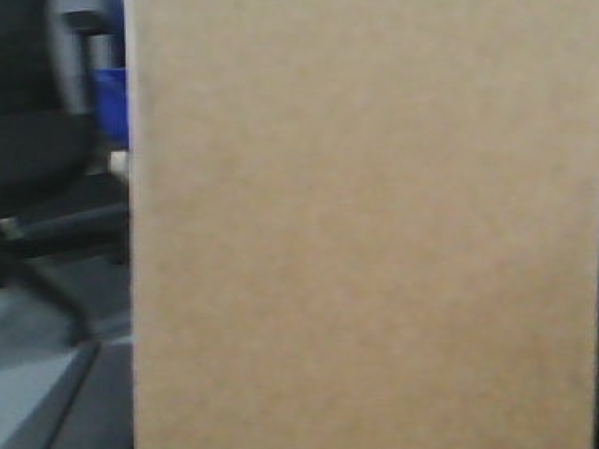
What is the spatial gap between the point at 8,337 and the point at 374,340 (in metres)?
1.984

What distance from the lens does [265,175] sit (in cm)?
7.5

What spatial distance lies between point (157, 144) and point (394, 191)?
0.89 inches

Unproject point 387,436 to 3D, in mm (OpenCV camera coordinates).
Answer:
(9, 21, 82)

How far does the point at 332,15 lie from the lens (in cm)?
7.2

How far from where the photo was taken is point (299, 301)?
0.257 feet

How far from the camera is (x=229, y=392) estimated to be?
0.081 metres

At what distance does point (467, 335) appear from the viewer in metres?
0.079

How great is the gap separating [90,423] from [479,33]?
5.6cm

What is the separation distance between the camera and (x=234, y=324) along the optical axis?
79mm

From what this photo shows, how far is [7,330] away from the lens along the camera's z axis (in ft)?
6.405

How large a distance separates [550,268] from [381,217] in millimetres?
18

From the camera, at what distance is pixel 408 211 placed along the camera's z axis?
77 millimetres

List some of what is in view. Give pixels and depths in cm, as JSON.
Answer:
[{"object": "cardboard box", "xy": [368, 183], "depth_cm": 7.6}]

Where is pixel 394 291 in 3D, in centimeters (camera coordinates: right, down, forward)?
(0.9, 0.6, 7.8)
